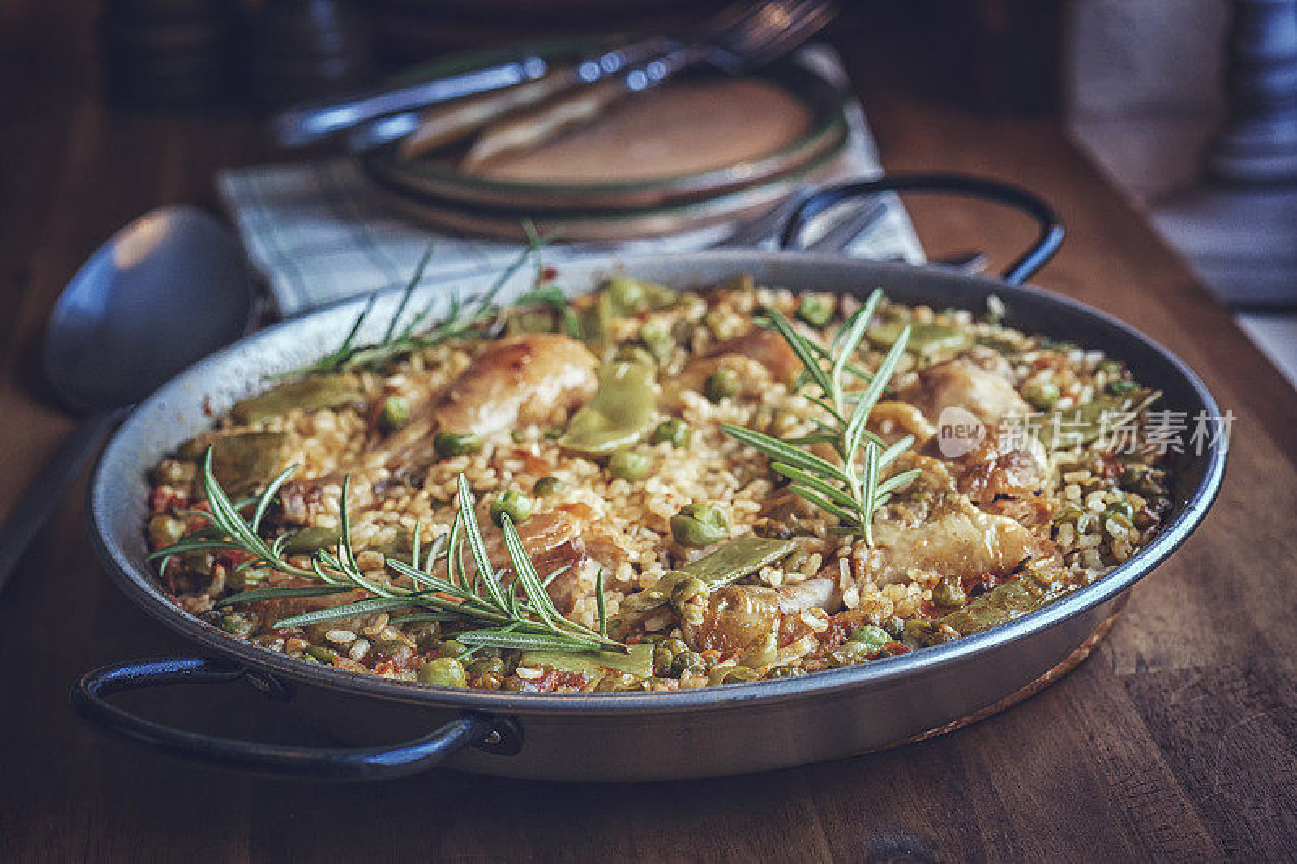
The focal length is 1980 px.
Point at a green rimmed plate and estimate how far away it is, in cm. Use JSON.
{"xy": [628, 192], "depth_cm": 87.9}
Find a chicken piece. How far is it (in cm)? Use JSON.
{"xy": [944, 534], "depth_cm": 62.7}
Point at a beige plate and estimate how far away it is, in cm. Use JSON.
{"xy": [612, 219], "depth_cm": 89.1}
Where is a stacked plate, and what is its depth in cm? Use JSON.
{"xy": [639, 164], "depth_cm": 93.9}
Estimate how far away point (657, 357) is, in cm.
75.4
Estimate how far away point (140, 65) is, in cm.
118.2
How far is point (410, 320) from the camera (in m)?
0.768
